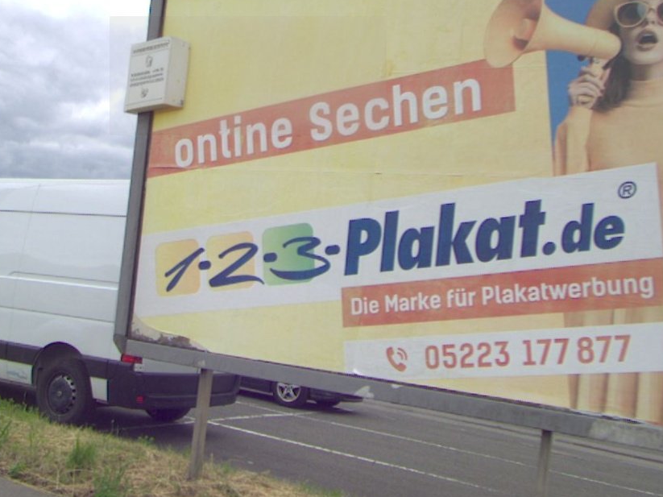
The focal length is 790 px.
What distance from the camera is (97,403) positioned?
7428mm

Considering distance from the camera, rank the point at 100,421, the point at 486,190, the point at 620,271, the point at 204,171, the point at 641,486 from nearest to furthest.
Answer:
the point at 620,271, the point at 486,190, the point at 204,171, the point at 100,421, the point at 641,486

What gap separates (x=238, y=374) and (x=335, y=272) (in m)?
0.95

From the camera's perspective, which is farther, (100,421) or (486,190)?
(100,421)

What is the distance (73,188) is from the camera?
312 inches

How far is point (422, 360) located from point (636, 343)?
116 cm

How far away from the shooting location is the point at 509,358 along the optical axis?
479 centimetres

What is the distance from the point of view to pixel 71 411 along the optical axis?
7416 mm

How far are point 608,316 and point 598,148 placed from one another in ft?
2.97

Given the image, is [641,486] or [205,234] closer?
[205,234]

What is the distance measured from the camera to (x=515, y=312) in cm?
484

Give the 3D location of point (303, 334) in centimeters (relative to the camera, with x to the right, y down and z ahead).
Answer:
(-20, 55, 528)

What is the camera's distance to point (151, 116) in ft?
19.3

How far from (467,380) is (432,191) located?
1132 millimetres

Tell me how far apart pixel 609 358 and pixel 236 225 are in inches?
98.2

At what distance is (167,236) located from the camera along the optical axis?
5788 mm

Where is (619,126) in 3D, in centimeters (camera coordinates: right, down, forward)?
(156, -64, 475)

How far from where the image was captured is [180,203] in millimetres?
5758

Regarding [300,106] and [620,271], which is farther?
[300,106]

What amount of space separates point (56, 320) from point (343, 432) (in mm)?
4405

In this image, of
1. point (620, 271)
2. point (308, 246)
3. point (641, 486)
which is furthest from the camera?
point (641, 486)

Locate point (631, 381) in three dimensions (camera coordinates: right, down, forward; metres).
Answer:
(1.59, 0.70, 4.56)

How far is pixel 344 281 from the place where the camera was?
5235mm
